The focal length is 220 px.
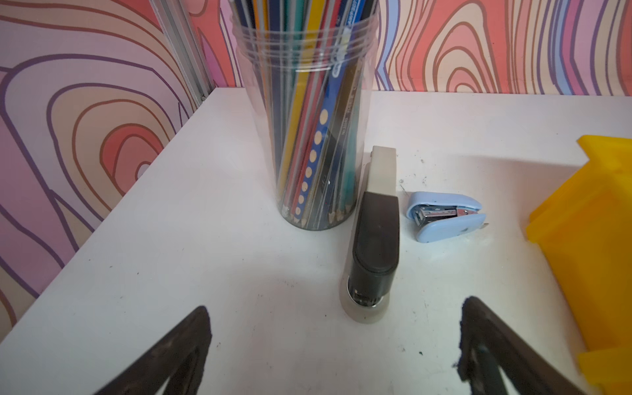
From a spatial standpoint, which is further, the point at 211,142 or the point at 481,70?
the point at 481,70

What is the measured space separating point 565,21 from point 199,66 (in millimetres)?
572

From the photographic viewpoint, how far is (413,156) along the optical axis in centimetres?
26.8

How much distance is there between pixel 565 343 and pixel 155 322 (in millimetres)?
285

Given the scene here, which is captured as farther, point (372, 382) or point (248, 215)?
point (248, 215)

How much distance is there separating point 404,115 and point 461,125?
2.99 inches

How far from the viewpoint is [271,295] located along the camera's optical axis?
0.572 feet

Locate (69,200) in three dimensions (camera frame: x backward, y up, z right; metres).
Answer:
(-0.248, -0.007, -0.278)

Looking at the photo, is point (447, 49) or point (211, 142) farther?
point (447, 49)

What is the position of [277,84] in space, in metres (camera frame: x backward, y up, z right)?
(-0.121, 0.056, -0.022)

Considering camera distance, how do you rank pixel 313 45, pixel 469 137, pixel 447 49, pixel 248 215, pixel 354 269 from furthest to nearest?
pixel 447 49
pixel 469 137
pixel 248 215
pixel 354 269
pixel 313 45

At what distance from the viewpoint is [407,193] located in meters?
0.232

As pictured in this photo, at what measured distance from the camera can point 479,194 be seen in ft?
0.745

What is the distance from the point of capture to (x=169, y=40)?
0.361 meters

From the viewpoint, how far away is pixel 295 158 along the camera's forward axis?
15.8cm

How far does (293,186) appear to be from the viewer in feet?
0.579

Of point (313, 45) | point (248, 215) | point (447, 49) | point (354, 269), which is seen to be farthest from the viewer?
point (447, 49)

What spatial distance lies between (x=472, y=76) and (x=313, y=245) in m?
0.392

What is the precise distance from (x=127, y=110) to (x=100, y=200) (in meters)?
0.118

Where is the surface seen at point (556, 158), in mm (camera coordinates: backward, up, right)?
(-255, 38, 275)

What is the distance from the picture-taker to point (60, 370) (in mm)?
151

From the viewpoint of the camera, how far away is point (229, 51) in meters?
0.397

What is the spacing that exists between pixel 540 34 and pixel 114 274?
1.961 feet
